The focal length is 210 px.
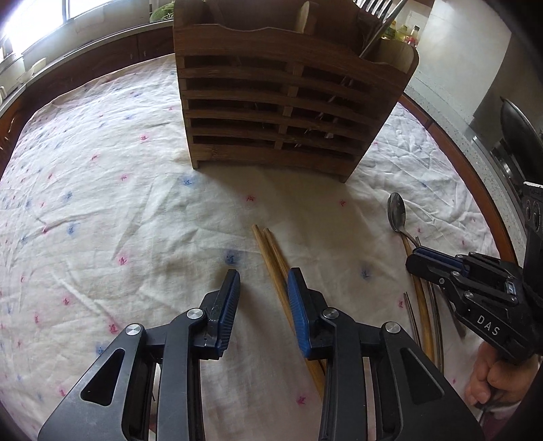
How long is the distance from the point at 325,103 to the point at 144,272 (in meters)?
0.162

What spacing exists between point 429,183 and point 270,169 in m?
0.224

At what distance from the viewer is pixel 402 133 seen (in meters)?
0.265

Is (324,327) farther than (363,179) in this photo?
No

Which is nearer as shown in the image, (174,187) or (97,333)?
(97,333)

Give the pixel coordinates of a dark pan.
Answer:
[519,136]

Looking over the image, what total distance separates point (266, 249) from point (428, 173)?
266mm

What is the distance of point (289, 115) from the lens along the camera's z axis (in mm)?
127

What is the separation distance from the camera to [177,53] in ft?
0.270

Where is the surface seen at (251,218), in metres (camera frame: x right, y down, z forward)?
(-0.007, -0.003, 0.150)

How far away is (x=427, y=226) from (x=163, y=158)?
10.86 inches

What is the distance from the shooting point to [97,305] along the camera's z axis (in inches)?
3.95

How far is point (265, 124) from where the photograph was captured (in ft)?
0.453

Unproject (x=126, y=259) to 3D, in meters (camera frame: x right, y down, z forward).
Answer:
(-0.092, 0.025, 0.120)

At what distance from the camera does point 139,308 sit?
0.107 m

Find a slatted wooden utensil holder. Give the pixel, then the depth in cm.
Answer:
(272, 102), 11.8 cm

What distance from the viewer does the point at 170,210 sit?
0.143 m

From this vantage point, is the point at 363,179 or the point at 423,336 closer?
the point at 423,336

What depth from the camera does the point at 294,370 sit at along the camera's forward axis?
10.2 centimetres
